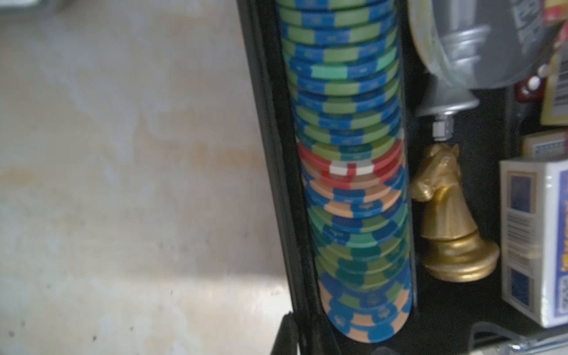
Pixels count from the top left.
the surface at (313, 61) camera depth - 7.0 cm.
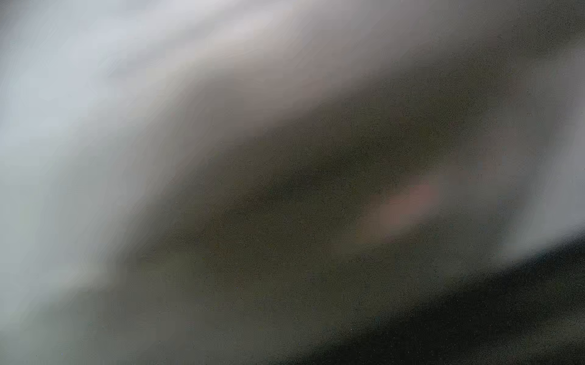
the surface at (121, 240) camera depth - 10.9 cm.
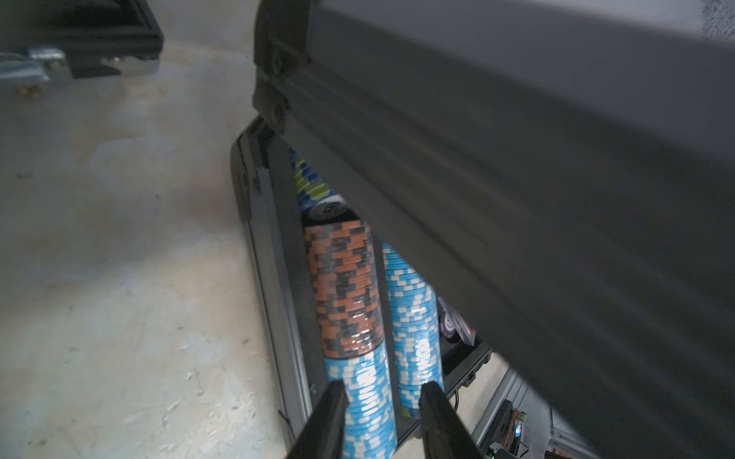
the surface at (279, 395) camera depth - 16.7 cm.
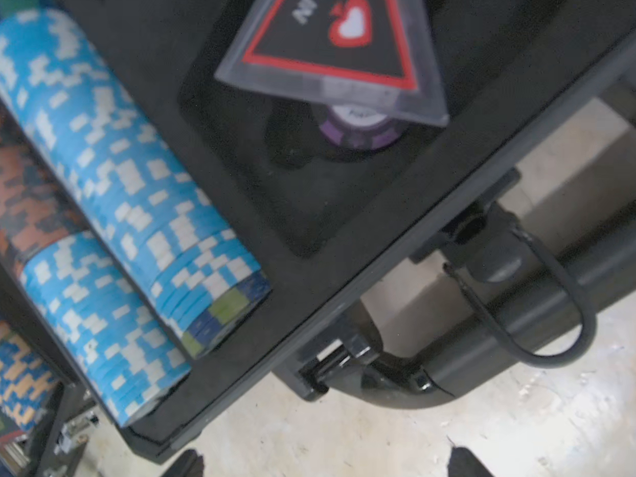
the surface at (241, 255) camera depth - 10.6 cm.
